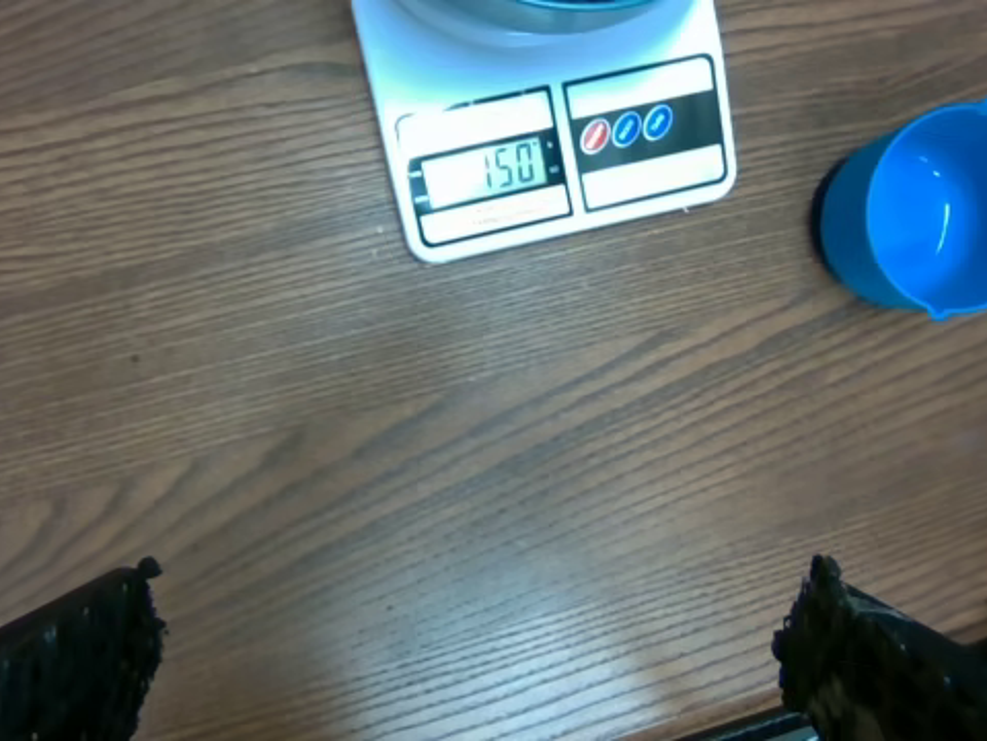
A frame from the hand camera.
Along the camera's viewing axis, the scale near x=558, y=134 is 29.0 centimetres out.
To be in line with the small blue scoop, the fingertips should slide 22.8 centimetres right.
Ignoring sideways offset, the small blue scoop is ahead of the fingertips along the gripper's pointing direction by 25.6 centimetres.
In this camera frame, the fingers aim at the scale once they move up.
With respect to the gripper tips, the lateral displacement of the scale is 3.2 centimetres right.
